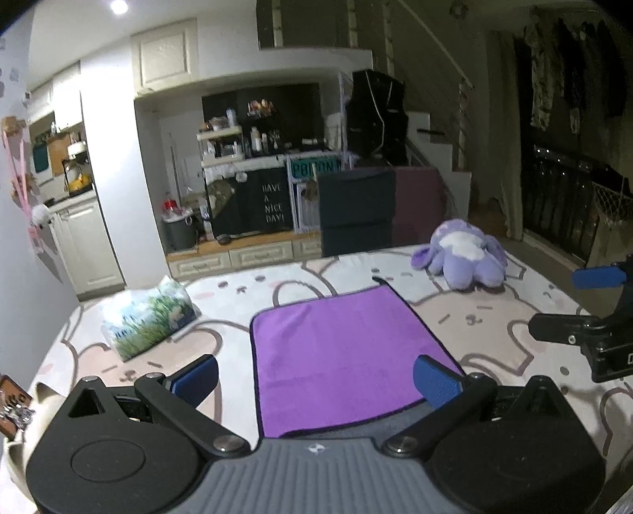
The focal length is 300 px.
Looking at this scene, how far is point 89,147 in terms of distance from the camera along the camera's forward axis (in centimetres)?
148.6

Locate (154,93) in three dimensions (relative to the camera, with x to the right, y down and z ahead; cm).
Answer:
(-109.2, -132.7, 145.5)

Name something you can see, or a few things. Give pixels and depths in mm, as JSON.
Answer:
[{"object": "purple plush toy", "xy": [463, 253], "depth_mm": 575}, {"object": "tissue pack", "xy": [148, 316], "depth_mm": 462}, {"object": "purple towel", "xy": [340, 356], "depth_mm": 442}]

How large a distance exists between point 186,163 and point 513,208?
3.157m

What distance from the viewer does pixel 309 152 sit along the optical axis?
6.780 feet

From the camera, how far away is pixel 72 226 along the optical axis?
1.738 meters

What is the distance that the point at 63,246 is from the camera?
70.27 inches

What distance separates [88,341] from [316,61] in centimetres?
202.7

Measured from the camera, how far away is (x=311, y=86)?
2024 millimetres

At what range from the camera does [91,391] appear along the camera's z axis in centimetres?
7.5

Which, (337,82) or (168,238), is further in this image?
(168,238)

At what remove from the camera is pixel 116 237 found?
1.893m

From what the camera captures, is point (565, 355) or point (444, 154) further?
point (444, 154)

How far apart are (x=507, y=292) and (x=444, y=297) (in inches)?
6.33

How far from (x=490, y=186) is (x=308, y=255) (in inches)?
88.37

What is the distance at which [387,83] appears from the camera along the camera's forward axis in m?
1.686

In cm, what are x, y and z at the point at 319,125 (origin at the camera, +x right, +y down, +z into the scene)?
(3.7, -137.4, 221.6)

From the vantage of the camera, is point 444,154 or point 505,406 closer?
point 505,406
